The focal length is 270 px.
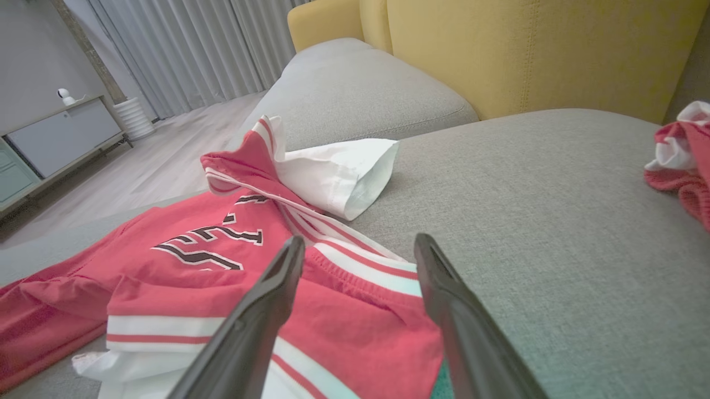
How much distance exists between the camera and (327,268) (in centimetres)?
16.3

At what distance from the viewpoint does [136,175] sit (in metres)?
1.782

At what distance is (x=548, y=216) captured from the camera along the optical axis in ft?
0.603

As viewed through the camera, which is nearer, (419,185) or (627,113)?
(419,185)

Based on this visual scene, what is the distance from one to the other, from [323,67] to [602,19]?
891 millimetres

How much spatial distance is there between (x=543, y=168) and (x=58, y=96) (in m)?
3.534

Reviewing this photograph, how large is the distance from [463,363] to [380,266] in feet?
0.302

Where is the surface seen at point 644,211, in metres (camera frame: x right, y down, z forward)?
(0.190, -0.007, 0.171)

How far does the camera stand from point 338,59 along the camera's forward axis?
1.148m

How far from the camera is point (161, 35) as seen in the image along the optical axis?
2.894 meters

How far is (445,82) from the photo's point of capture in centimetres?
69.1

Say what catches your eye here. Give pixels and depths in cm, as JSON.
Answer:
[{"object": "striped hem", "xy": [361, 272], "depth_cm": 15.8}, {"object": "yellow backrest", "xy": [527, 50], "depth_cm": 40.7}]

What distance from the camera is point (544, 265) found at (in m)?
0.156

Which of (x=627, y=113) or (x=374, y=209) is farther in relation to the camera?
(x=627, y=113)

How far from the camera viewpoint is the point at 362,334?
5.27 inches

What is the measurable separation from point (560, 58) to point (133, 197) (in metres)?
1.870

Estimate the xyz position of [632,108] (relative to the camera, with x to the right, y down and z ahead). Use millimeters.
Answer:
(466, -190, 437)

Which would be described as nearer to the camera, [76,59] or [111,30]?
[76,59]
